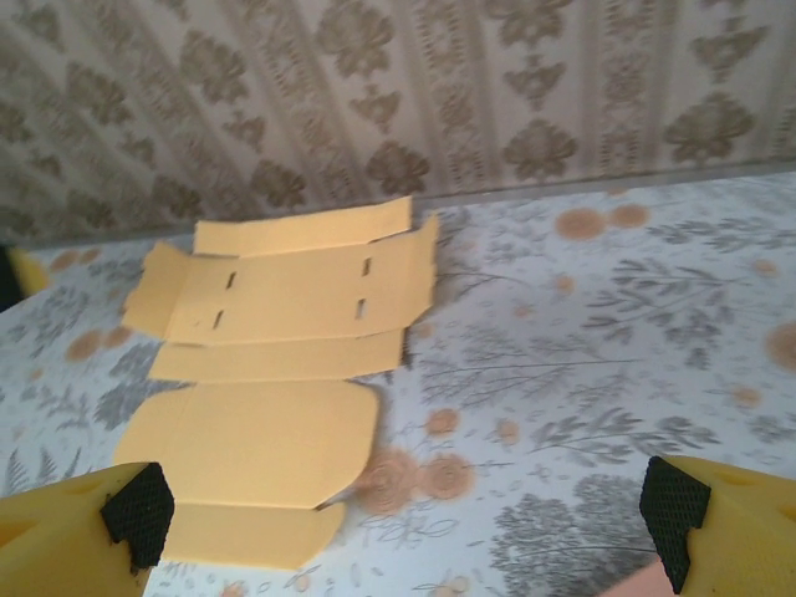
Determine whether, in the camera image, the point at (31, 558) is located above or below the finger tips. below
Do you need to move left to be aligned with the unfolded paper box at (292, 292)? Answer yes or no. yes
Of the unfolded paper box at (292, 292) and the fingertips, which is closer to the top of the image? the unfolded paper box at (292, 292)
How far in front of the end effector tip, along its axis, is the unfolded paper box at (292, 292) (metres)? 0.347 meters
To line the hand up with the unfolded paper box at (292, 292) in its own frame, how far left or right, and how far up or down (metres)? left: 0.101 meters and down: 0.117 meters
